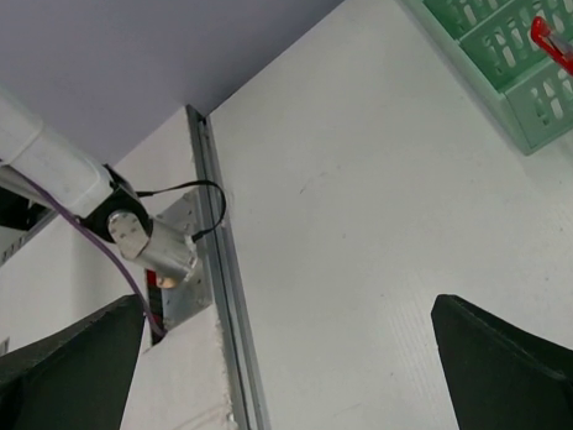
What depth does the camera see the spot at column 364, row 356 at (meters)? Roughly is fine. Answer in JSON. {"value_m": 0.46}
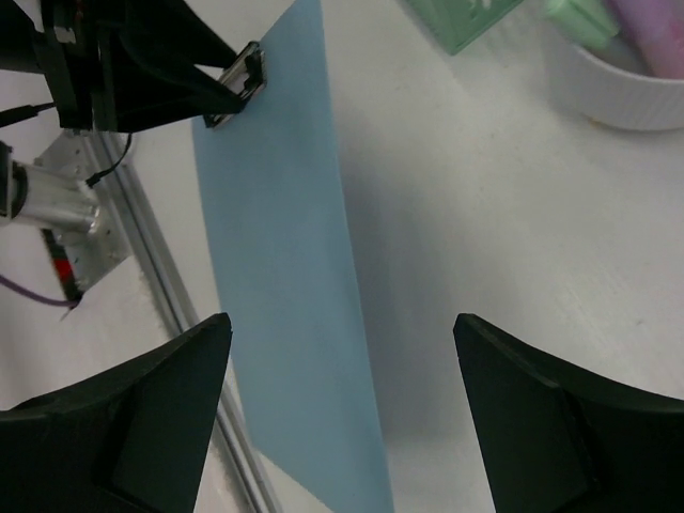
What depth does the camera see the spot at column 540, row 492 at (meters)? Roughly is fine. Answer in JSON. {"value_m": 0.09}
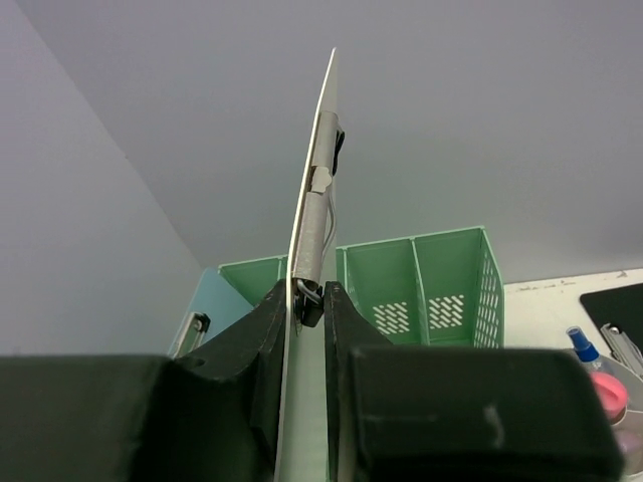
What depth does the camera see the spot at column 619, row 22 at (meters)? Roughly is fine. Answer in JSON. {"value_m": 0.39}
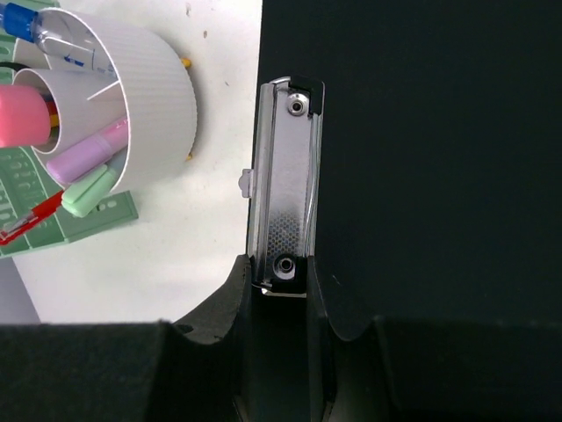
What depth does the camera see the spot at column 81, row 195 at (meters)? Roughly is fine. Answer in JSON. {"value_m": 0.26}
